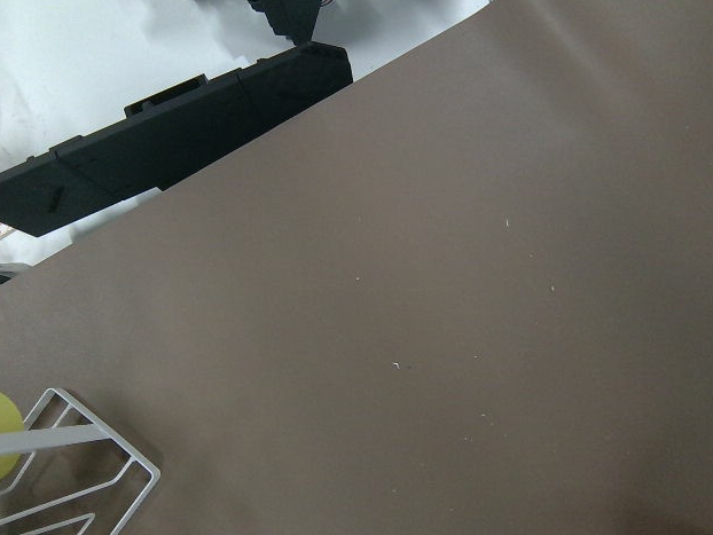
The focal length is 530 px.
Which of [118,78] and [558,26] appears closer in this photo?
[558,26]

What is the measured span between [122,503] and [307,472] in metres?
0.17

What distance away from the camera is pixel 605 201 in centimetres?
48.8

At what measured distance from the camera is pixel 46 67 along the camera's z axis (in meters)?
0.69

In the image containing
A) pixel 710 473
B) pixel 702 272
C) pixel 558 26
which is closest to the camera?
pixel 710 473

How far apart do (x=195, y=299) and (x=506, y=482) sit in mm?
319

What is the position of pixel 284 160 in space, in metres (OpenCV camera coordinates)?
(-0.070, -0.105, 0.525)

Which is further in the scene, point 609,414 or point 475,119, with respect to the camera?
point 475,119

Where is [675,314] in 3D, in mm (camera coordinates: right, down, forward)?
(276, 41, 460)

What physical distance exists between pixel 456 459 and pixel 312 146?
1.048ft

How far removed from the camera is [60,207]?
22.36 inches

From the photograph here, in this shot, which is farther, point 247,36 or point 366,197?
point 247,36

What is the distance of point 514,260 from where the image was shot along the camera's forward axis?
1.584 ft

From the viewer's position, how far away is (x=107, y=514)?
0.46 meters

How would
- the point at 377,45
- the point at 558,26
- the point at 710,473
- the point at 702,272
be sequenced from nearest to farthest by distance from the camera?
the point at 710,473
the point at 702,272
the point at 558,26
the point at 377,45

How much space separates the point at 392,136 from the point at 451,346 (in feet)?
0.69

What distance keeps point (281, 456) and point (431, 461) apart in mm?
130

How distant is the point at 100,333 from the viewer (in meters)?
0.50

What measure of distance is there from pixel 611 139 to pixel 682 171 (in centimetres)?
6.9

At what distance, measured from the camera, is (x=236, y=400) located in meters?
0.48

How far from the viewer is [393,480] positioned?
1.477ft

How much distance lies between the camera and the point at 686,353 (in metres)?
0.45

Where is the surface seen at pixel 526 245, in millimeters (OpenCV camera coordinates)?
(155, -20, 485)
